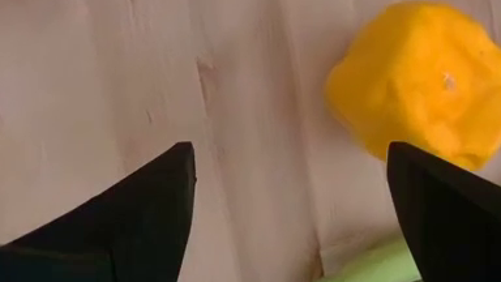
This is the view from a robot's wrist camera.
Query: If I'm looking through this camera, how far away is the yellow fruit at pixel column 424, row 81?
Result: Close to 165 millimetres.
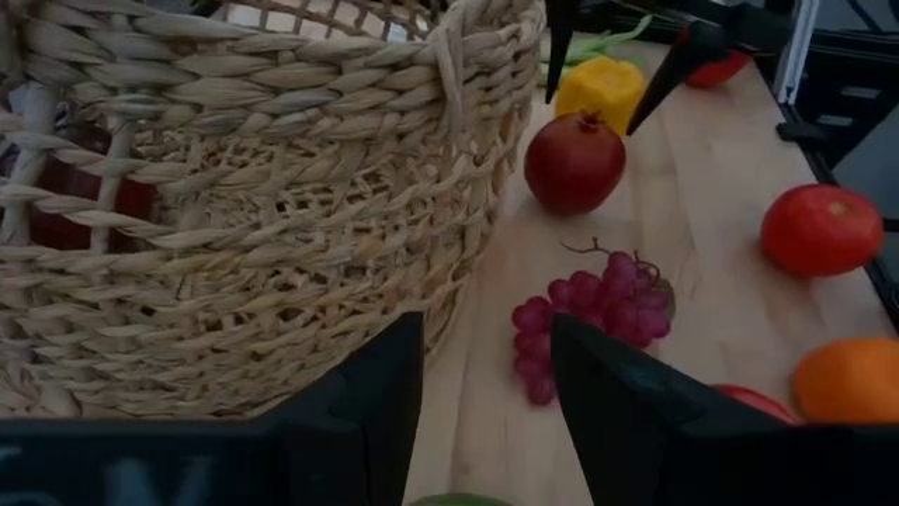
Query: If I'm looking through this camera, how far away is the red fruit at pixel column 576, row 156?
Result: Close to 357 millimetres.
